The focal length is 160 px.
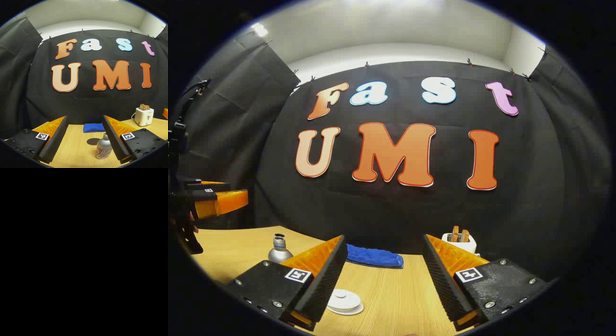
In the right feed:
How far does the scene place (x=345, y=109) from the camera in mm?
805

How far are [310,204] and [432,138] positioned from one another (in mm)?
700

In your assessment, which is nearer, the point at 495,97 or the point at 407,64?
the point at 495,97

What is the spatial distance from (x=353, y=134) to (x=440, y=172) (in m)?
0.469

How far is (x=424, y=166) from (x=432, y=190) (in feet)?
0.395

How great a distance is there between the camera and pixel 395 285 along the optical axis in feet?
1.122

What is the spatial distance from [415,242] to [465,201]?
0.301m

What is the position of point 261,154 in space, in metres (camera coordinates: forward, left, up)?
(0.809, 0.961, 0.125)

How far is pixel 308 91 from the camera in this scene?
3.216ft

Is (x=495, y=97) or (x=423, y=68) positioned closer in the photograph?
(x=495, y=97)

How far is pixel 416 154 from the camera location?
0.642 meters

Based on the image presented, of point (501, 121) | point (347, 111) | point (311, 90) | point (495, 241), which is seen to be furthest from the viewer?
point (311, 90)

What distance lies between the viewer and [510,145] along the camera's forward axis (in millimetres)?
547

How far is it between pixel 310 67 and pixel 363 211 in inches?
74.22

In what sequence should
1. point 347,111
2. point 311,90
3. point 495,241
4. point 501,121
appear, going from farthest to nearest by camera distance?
1. point 311,90
2. point 347,111
3. point 501,121
4. point 495,241

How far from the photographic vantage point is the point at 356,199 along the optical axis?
0.662 meters

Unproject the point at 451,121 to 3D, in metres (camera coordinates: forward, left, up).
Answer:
(0.644, -0.280, 0.245)

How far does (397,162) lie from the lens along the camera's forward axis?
0.655 metres

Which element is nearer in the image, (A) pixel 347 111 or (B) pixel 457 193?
(B) pixel 457 193

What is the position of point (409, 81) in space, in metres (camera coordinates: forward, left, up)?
(0.787, -0.112, 0.601)

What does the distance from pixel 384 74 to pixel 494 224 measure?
3.828ft

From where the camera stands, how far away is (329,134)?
76.5cm

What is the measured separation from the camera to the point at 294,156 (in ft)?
2.538
